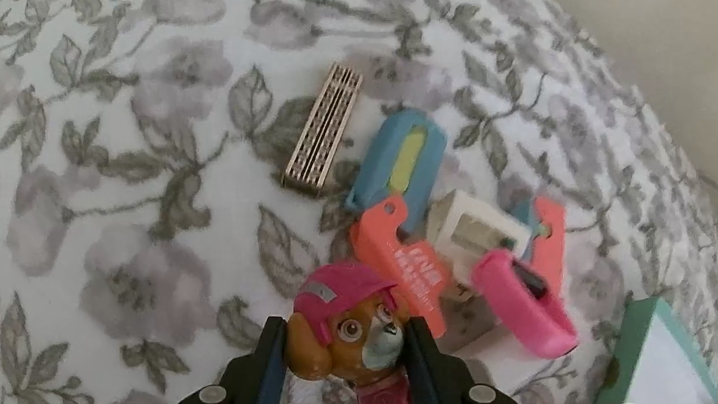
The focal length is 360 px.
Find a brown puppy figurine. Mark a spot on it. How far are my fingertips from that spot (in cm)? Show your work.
Where the fingertips would meet: pixel (341, 329), depth ≈ 13.1 cm
Brown puppy figurine: pixel (345, 325), depth ≈ 10.1 cm
Ahead = object depth - fingertip depth = 10.1 - 13.1 = -3.0 cm
Right of the fingertips ≈ 0.1 cm
Down from the fingertips ≈ -0.9 cm
Distance = sqrt(ahead^2 + right^2 + down^2) = sqrt((-3.0)^2 + 0.1^2 + (-0.9)^2) = 3.1 cm
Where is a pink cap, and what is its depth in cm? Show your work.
Pixel: (336, 288)
Edges: (304, 316), (380, 276)
Size in the image = sqrt((380 - 304)^2 + (316 - 276)^2) = 86 px
True size ≈ 2.6 cm
Distance = focal length * true size / size in the image = 360 * 2.6 / 86 = 10.9 cm
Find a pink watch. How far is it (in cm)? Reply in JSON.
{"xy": [518, 296], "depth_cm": 13.4}
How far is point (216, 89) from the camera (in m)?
0.188
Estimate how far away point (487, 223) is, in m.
0.172
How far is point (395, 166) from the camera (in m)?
0.182
